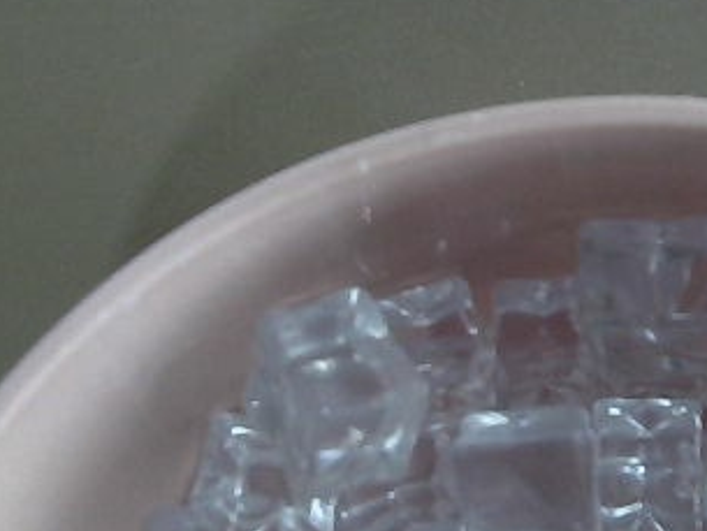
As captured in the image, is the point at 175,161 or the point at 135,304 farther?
the point at 175,161

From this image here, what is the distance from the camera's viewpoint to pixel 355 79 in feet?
0.77

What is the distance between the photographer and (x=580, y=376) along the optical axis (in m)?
0.18

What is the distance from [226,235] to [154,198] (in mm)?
102

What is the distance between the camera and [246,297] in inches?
6.27

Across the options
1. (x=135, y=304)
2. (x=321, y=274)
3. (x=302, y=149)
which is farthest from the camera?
(x=302, y=149)

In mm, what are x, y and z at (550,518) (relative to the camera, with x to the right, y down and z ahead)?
(32, 42, 173)

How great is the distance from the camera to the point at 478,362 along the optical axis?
182 mm

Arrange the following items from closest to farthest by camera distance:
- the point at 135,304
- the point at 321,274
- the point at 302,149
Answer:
the point at 135,304 < the point at 321,274 < the point at 302,149

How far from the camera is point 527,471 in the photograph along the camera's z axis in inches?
6.89

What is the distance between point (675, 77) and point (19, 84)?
0.465ft

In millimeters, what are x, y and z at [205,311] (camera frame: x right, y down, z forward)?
(-21, 7, 155)

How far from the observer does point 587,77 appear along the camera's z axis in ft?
0.75

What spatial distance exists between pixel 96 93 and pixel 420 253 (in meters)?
0.10

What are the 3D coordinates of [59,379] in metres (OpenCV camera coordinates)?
(-0.037, 0.014, 0.141)

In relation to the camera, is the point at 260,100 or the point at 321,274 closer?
the point at 321,274

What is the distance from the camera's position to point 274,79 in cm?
23.9

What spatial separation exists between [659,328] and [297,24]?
10.9 cm

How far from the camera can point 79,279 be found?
0.796 feet

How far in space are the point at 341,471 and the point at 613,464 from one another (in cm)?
4.5

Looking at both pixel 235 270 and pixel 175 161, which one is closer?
pixel 235 270

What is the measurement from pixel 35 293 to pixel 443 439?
0.351 feet

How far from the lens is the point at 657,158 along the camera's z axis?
14.5 cm
